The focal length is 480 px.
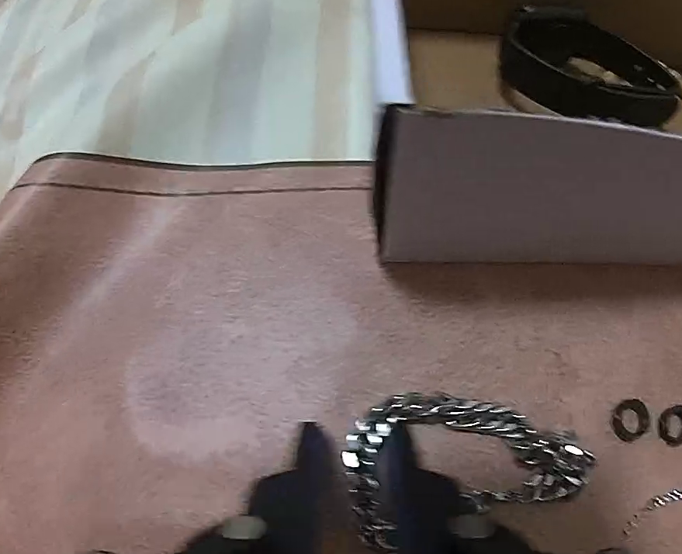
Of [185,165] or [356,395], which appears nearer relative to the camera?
[356,395]

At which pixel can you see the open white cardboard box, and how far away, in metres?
[581, 202], 0.109 metres

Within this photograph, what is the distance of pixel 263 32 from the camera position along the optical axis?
7.05 inches

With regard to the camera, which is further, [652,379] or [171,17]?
[171,17]

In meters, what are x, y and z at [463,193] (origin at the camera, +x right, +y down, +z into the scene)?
(0.029, -0.020, 0.108)

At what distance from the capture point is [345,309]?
141mm

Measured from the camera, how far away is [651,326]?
136 mm

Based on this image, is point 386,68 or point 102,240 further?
point 102,240

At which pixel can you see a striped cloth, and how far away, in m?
[162, 40], 0.185 m

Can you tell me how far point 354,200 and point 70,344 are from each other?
10.6 cm

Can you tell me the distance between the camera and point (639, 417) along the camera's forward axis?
0.12 metres

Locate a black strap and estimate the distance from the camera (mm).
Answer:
(581, 67), 176 mm

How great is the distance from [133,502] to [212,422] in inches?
1.41

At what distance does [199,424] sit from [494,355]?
89 millimetres

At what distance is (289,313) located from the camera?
141mm

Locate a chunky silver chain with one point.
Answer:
(472, 451)

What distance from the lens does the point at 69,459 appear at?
0.12 meters

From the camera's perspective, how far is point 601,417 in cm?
12.5

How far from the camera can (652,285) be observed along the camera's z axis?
0.465 ft

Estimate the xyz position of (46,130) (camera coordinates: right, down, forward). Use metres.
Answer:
(-0.127, -0.065, 0.171)

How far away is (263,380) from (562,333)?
92 mm
